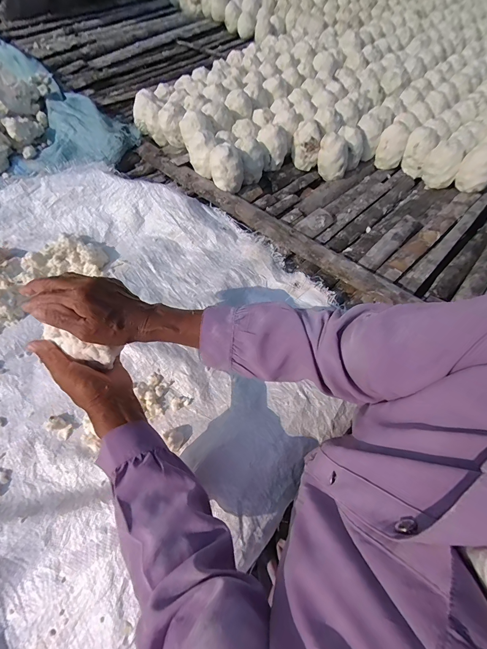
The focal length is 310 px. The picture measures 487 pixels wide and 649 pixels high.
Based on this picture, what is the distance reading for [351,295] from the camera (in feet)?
2.047

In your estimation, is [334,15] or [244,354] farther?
[334,15]

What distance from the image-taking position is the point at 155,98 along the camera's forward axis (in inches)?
33.60

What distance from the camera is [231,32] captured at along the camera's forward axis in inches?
48.29

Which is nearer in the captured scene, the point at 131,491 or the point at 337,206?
the point at 131,491

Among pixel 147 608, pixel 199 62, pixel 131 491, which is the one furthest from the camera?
pixel 199 62

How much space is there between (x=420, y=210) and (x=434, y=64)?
568mm

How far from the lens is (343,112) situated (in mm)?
811

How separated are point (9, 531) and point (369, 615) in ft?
1.565

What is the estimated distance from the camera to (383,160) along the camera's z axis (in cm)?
84.2

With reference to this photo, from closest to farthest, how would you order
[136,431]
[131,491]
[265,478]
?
[131,491] < [136,431] < [265,478]

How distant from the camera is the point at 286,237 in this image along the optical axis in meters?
0.663

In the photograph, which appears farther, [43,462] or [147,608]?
[43,462]

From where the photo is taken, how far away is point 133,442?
342mm

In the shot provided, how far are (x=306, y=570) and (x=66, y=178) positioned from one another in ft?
2.771

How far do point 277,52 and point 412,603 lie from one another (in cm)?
129.9

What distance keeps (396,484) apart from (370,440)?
64mm

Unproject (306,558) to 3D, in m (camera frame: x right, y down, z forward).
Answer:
(0.051, 0.190, 0.248)

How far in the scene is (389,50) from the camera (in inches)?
38.99

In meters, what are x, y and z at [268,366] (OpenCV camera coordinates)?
(0.030, 0.052, 0.374)

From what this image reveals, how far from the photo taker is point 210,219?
2.314 feet

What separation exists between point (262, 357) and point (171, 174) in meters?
0.650

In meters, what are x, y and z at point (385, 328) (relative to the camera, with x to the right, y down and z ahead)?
(0.135, 0.004, 0.290)
